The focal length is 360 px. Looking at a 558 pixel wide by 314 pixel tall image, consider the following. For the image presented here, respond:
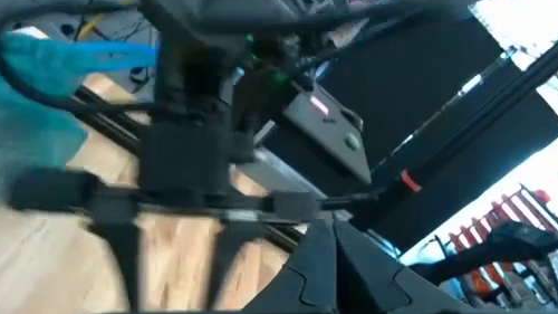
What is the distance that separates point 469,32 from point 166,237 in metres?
2.542

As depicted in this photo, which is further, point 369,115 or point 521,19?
point 521,19

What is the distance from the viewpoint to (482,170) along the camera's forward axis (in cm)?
290.1

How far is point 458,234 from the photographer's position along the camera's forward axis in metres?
3.558

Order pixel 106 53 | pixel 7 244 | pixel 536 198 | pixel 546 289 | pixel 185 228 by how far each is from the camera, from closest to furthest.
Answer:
pixel 7 244
pixel 106 53
pixel 185 228
pixel 546 289
pixel 536 198

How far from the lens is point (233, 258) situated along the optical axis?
239 mm

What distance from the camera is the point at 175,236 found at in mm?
634

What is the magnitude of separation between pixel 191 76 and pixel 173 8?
53mm

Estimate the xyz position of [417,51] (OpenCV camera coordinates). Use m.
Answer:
(0.970, -0.730, 2.491)

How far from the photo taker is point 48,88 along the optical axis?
18.97 inches

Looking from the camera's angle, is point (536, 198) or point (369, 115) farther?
point (536, 198)

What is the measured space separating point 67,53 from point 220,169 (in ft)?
1.293

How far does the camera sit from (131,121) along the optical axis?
29.94 inches

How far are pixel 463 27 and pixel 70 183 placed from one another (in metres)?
2.745

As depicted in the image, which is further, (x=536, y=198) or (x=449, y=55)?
(x=536, y=198)

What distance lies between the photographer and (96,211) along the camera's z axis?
218mm

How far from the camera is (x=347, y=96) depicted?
2649mm

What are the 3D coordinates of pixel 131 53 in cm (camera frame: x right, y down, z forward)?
(-21.2, -14.9, 54.0)

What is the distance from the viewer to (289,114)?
1066 mm

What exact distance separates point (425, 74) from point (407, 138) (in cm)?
48.1

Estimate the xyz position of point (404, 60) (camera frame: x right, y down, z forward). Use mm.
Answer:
(885, -673, 2519)

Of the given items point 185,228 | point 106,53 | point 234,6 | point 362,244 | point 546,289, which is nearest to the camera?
point 362,244

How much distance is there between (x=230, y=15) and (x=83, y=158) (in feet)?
1.727
